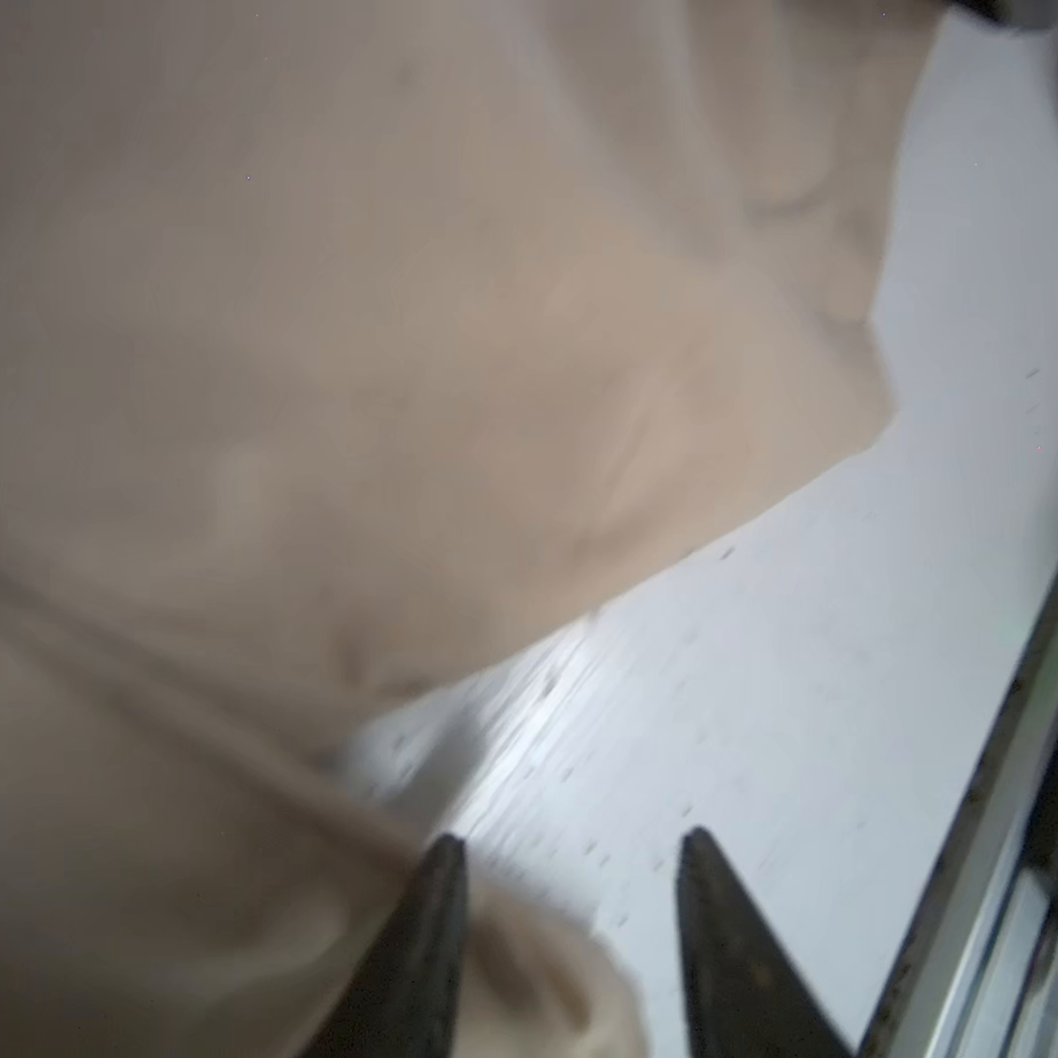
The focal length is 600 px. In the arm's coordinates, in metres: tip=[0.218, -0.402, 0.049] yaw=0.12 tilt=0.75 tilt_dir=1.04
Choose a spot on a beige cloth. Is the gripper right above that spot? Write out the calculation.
Beige cloth: pixel (281, 337)
Going straight down, the gripper lands at: (478, 794)
Offset right in the image ≈ -0.040 m
Offset up in the image ≈ 0.082 m
Image right, in the arm's axes = (cos(yaw), sin(yaw)) = (cos(0.12), sin(0.12)) = (0.993, 0.120)
Image up, in the arm's axes = (-sin(yaw), cos(yaw)) = (-0.120, 0.993)
Move = offset right * image right + offset up * image up = -0.040 * (0.993, 0.120) + 0.082 * (-0.120, 0.993) = (-0.050, 0.077) m
Target = tip + move = (0.218, -0.402) + (-0.050, 0.077) = (0.168, -0.325) m
Distance to move = sqrt((-0.050)^2 + 0.077^2) = 0.092 m
Lined up (within 0.02 m)? 0.092 >= 0.02, so no
